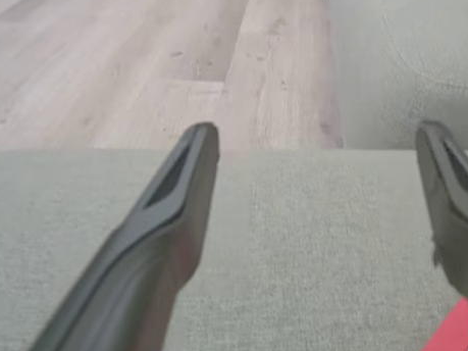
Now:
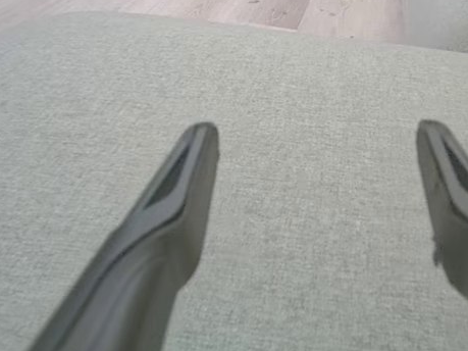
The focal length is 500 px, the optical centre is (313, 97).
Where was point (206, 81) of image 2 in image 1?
hidden
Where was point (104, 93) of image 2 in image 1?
out of view
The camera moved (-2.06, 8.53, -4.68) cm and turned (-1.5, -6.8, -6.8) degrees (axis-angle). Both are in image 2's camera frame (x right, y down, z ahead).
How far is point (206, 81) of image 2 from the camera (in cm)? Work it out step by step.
In image 1: hidden, so can't triangulate
Depth by eye ~ 31.3 cm
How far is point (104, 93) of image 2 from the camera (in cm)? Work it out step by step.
In image 1: out of view, so can't triangulate
Depth by eye ~ 29.3 cm
